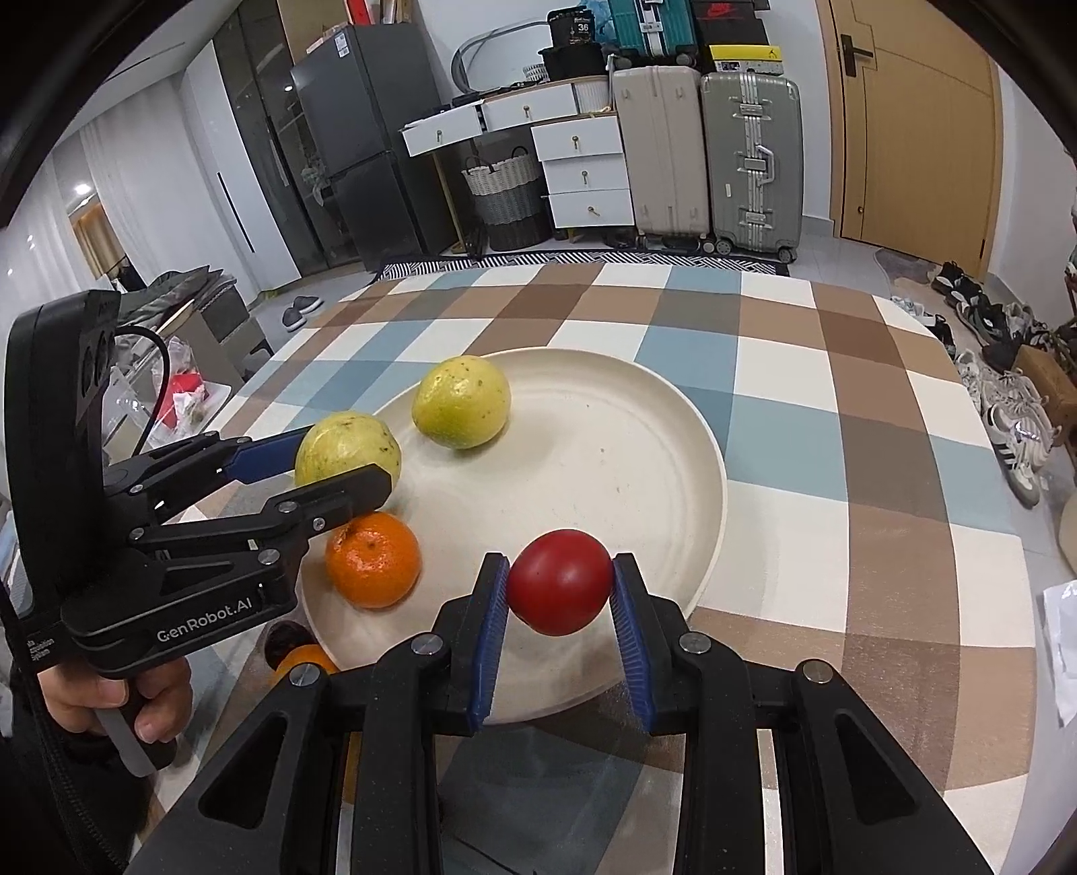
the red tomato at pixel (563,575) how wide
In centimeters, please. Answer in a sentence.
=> A grasp on the red tomato at pixel (563,575) requires a jaw opening of about 2.8 cm.
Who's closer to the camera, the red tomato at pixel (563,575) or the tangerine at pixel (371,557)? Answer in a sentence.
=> Of the red tomato at pixel (563,575) and the tangerine at pixel (371,557), nearest the camera position is the red tomato.
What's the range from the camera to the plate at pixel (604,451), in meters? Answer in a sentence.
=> The z-distance from the camera to the plate at pixel (604,451) is 0.204 m.
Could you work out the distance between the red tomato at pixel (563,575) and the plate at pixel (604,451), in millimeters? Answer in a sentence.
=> The estimated distance from the plate at pixel (604,451) to the red tomato at pixel (563,575) is 104 mm.
